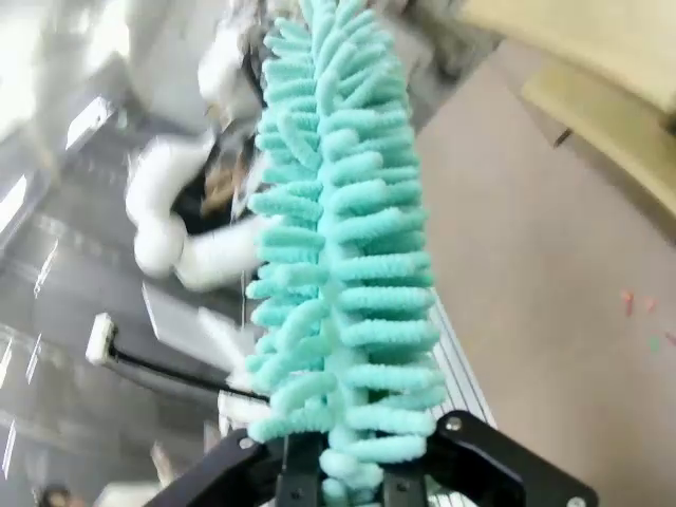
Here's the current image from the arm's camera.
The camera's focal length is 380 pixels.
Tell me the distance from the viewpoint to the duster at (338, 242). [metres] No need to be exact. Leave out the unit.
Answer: 0.1
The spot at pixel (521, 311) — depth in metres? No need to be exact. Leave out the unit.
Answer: 0.6
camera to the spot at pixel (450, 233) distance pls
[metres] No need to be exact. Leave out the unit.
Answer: 0.8
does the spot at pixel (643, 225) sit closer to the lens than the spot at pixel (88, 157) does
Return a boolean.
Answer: True
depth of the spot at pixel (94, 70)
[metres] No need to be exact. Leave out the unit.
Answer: 2.9
